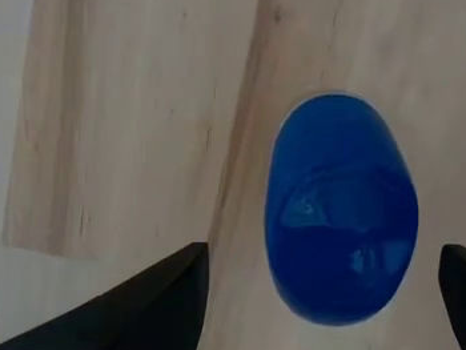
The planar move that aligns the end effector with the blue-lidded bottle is 0.2cm right and 1.7cm up.
